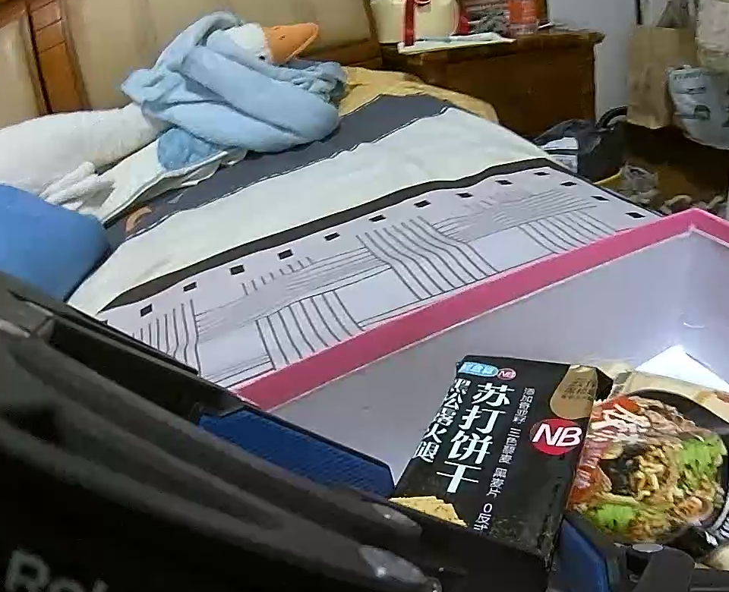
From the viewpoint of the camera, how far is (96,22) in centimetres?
97.2

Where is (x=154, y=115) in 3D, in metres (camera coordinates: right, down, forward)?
(-0.347, -0.303, 0.852)

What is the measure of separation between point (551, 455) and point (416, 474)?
0.04 m

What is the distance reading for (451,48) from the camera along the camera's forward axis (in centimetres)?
101.7

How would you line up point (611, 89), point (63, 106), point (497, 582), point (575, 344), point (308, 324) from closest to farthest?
point (497, 582)
point (575, 344)
point (308, 324)
point (63, 106)
point (611, 89)

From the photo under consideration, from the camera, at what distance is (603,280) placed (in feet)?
0.95

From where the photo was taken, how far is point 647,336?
327 millimetres

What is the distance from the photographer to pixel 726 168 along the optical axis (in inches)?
53.30

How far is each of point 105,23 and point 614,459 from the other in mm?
1192

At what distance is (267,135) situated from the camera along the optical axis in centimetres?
84.0

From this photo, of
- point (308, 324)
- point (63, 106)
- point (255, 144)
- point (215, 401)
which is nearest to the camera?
point (215, 401)

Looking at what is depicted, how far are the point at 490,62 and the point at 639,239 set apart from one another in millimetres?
887

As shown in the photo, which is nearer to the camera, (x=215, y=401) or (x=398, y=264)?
(x=215, y=401)

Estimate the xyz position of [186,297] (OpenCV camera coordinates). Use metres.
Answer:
(-0.180, -0.003, 0.553)

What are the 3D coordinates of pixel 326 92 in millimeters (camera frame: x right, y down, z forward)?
(-72, -347, 917)

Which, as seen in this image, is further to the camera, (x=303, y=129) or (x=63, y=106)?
(x=63, y=106)

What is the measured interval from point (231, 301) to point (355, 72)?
29.24 inches

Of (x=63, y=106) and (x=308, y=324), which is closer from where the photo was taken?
(x=308, y=324)

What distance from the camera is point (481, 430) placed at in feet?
0.51

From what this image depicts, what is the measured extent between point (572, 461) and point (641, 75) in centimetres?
168.7

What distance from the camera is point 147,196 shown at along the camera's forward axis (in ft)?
2.68

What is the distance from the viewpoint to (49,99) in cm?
97.8

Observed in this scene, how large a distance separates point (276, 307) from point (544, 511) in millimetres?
375
